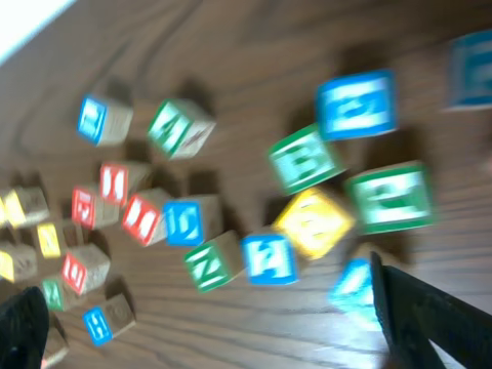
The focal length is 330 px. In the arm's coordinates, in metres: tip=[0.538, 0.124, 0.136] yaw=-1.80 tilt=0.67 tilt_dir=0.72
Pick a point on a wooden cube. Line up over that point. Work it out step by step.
Wooden cube: pixel (180, 127)
Where the gripper would land: (306, 234)
Offset right in the picture ~ -0.085 m
Offset up in the picture ~ 0.063 m
Picture right, in the arm's axes = (cos(yaw), sin(yaw)) = (cos(-1.80), sin(-1.80)) = (-0.227, -0.974)
Picture up, in the arm's axes = (-sin(yaw), cos(yaw)) = (0.974, -0.227)
Move = offset right * picture right + offset up * picture up = -0.085 * (-0.227, -0.974) + 0.063 * (0.974, -0.227) = (0.081, 0.068) m
Target = tip + move = (0.538, 0.124) + (0.081, 0.068) = (0.619, 0.192) m
Length of the move = sqrt(0.081**2 + 0.068**2) = 0.106 m
Lined up to begin with (within 0.02 m)? 0.106 >= 0.02, so no
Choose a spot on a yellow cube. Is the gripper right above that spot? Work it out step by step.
Yellow cube: pixel (313, 221)
Where the gripper would land: (306, 234)
Offset right in the picture ~ 0.004 m
Offset up in the picture ~ 0.007 m
Picture right, in the arm's axes = (cos(yaw), sin(yaw)) = (cos(-1.80), sin(-1.80)) = (-0.227, -0.974)
Picture up, in the arm's axes = (-sin(yaw), cos(yaw)) = (0.974, -0.227)
Move = offset right * picture right + offset up * picture up = 0.004 * (-0.227, -0.974) + 0.007 * (0.974, -0.227) = (0.006, -0.005) m
Target = tip + move = (0.538, 0.124) + (0.006, -0.005) = (0.544, 0.119) m
Length of the move = sqrt(0.006**2 + (-0.005)**2) = 0.008 m
Lined up (within 0.02 m)? 0.008 < 0.02, so yes
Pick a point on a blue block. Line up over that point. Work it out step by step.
Blue block: pixel (270, 256)
Where the gripper would land: (306, 234)
Offset right in the picture ~ -0.022 m
Offset up in the picture ~ -0.016 m
Picture right, in the arm's axes = (cos(yaw), sin(yaw)) = (cos(-1.80), sin(-1.80)) = (-0.227, -0.974)
Picture up, in the arm's axes = (-sin(yaw), cos(yaw)) = (0.974, -0.227)
Move = offset right * picture right + offset up * picture up = -0.022 * (-0.227, -0.974) + (-0.016) * (0.974, -0.227) = (-0.011, 0.025) m
Target = tip + move = (0.538, 0.124) + (-0.011, 0.025) = (0.527, 0.149) m
Length of the move = sqrt((-0.011)**2 + 0.025**2) = 0.027 m
Lined up to begin with (within 0.02 m)? 0.027 >= 0.02, so no
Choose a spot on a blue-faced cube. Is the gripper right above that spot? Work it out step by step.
Blue-faced cube: pixel (357, 96)
Where the gripper would land: (306, 234)
Offset right in the picture ~ 0.025 m
Offset up in the picture ~ 0.074 m
Picture right, in the arm's axes = (cos(yaw), sin(yaw)) = (cos(-1.80), sin(-1.80)) = (-0.227, -0.974)
Picture up, in the arm's axes = (-sin(yaw), cos(yaw)) = (0.974, -0.227)
Move = offset right * picture right + offset up * picture up = 0.025 * (-0.227, -0.974) + 0.074 * (0.974, -0.227) = (0.066, -0.041) m
Target = tip + move = (0.538, 0.124) + (0.066, -0.041) = (0.604, 0.083) m
Length of the move = sqrt(0.066**2 + (-0.041)**2) = 0.078 m
Lined up (within 0.02 m)? 0.078 >= 0.02, so no
